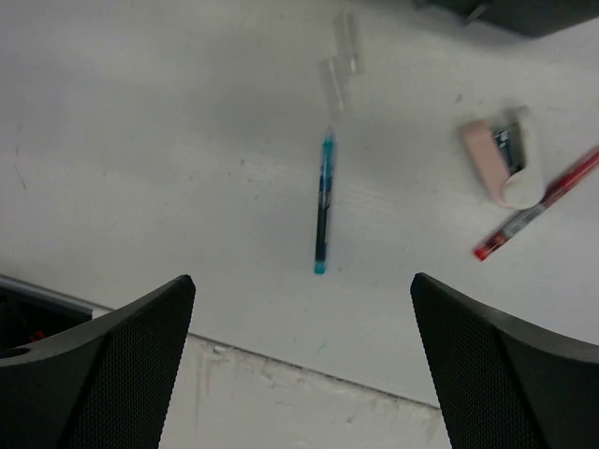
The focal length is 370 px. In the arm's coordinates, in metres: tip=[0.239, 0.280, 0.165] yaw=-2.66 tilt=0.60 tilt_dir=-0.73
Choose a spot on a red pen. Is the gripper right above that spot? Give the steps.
Red pen: at (515, 228)
Going straight down, the gripper lands at: (350, 191)
Offset right in the picture ~ 0.123 m
Offset up in the picture ~ -0.020 m
Picture right, in the arm's axes = (cos(yaw), sin(yaw)) = (cos(-2.66), sin(-2.66)) = (-0.886, -0.463)
Picture up, in the arm's axes = (-sin(yaw), cos(yaw)) = (0.463, -0.886)
Move = offset right * picture right + offset up * picture up = 0.123 * (-0.886, -0.463) + (-0.020) * (0.463, -0.886) = (-0.118, -0.039) m
Goal = tip + move = (0.239, 0.280) + (-0.118, -0.039) = (0.121, 0.241) m
Distance to move = sqrt((-0.118)**2 + (-0.039)**2) = 0.124 m
Lined up (within 0.02 m)? 0.124 >= 0.02, so no
